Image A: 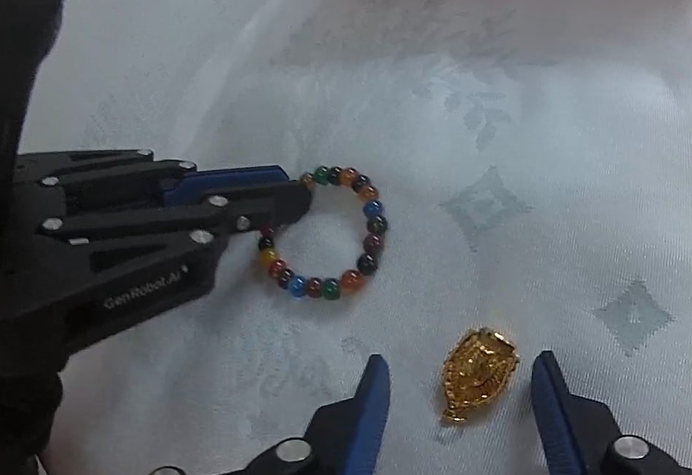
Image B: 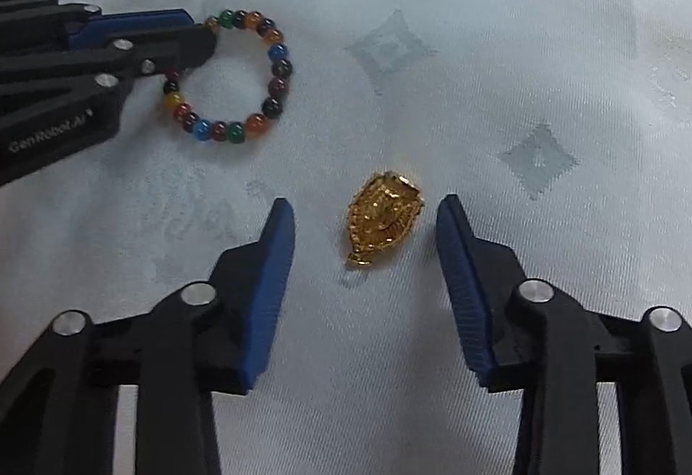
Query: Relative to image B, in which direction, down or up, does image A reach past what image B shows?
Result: Up.
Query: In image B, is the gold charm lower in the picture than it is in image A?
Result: No.
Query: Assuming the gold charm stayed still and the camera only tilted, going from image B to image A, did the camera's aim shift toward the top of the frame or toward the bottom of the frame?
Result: Toward the top of the frame.
